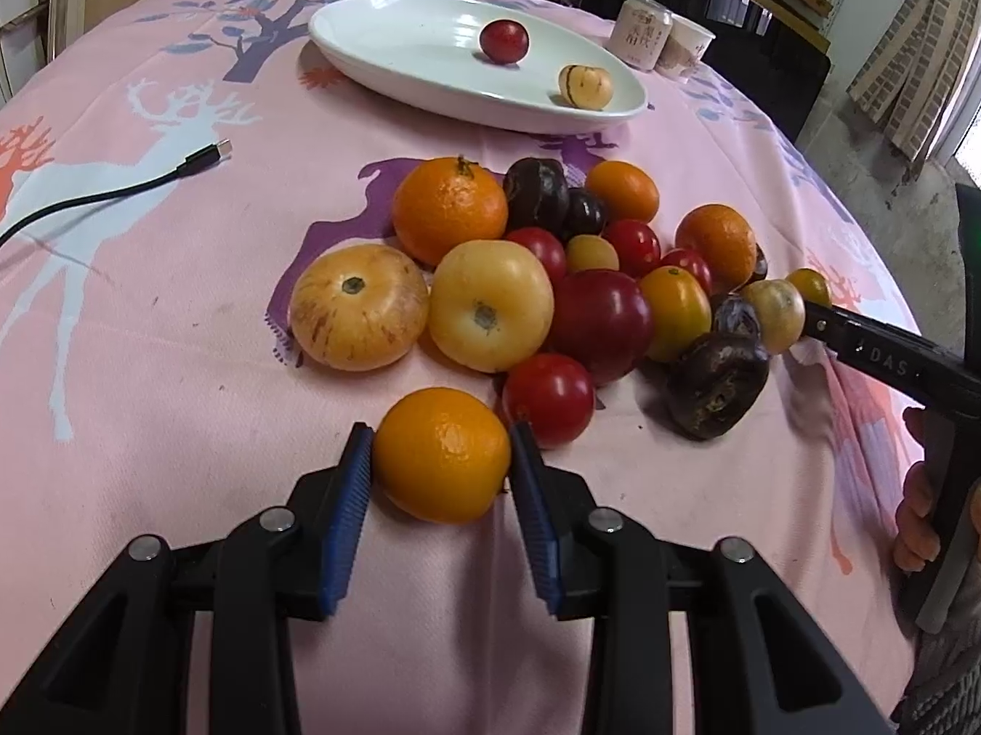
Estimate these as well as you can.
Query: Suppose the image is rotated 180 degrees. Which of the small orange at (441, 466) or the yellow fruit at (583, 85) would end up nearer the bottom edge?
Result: the yellow fruit
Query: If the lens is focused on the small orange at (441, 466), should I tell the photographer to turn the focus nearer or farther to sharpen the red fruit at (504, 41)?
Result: farther
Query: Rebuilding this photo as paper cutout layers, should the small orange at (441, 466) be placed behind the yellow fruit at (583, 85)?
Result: no
